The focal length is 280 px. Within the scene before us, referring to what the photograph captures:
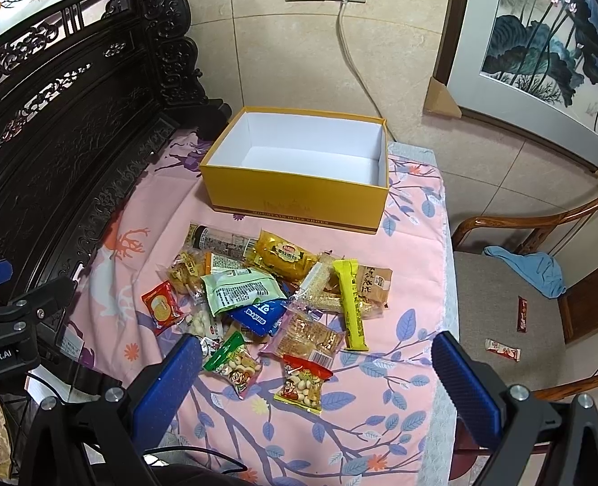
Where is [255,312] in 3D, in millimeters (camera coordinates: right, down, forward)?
(-59, 93, 363)

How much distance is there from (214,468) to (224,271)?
294mm

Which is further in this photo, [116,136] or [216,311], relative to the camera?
[116,136]

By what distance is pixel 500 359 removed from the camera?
1.799 ft

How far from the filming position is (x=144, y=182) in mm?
608

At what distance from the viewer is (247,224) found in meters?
0.525

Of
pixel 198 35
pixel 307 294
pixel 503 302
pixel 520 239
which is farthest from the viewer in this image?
pixel 520 239

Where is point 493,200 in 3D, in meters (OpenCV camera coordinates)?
(0.636, -0.149, 0.744)

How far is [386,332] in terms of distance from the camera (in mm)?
393

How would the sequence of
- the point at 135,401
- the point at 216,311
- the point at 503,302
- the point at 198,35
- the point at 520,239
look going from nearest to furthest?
the point at 135,401, the point at 216,311, the point at 198,35, the point at 503,302, the point at 520,239

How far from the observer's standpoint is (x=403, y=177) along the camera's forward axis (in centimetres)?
59.5

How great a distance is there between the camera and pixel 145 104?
1.841 ft

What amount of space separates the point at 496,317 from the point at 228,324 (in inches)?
28.08

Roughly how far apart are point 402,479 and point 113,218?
2.455 feet

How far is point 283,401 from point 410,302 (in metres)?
0.252

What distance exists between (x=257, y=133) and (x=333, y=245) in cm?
34.6

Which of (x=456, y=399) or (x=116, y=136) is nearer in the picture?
(x=456, y=399)

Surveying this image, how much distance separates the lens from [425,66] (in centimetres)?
49.4

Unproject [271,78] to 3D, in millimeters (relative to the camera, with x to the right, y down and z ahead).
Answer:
(-75, -416, 609)

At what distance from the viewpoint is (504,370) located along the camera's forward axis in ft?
1.734

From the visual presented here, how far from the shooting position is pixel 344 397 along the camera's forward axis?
0.340 m

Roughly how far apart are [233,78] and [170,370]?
0.729 metres

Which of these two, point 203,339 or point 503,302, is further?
point 503,302
